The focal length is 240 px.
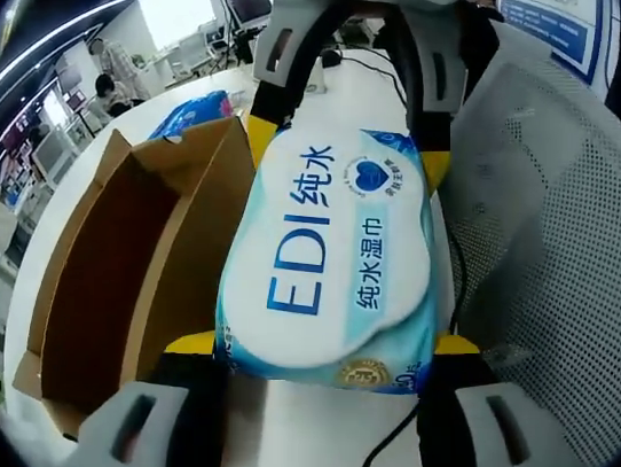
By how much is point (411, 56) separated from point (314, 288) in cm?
11.8

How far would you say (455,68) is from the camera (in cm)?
8.4

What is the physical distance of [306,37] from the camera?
96mm

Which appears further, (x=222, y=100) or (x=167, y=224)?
(x=222, y=100)

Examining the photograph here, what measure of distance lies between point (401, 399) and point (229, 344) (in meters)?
0.125

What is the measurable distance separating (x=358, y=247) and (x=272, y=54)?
11.0cm

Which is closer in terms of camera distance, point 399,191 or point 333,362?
point 333,362

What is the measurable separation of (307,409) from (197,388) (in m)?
0.104

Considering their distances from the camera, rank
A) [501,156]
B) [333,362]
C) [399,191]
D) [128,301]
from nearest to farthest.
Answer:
[333,362], [399,191], [501,156], [128,301]

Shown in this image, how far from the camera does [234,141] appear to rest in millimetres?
171

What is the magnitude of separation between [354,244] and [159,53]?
5.210 metres

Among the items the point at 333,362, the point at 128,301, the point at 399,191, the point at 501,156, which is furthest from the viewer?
the point at 128,301

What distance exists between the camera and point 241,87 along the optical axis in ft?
1.513

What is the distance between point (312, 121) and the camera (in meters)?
0.315

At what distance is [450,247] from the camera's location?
183mm

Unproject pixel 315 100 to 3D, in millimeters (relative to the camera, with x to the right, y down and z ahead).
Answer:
(7, -216, 352)

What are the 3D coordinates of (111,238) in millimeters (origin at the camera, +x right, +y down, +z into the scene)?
(-205, 6, 187)

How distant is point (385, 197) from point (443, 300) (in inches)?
4.69

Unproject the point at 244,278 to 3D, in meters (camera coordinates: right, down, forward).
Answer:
(-0.023, 0.016, 0.081)

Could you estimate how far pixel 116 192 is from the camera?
0.631ft

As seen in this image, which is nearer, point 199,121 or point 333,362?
point 333,362

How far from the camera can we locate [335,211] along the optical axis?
8.8 centimetres

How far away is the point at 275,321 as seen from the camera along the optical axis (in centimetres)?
7.4
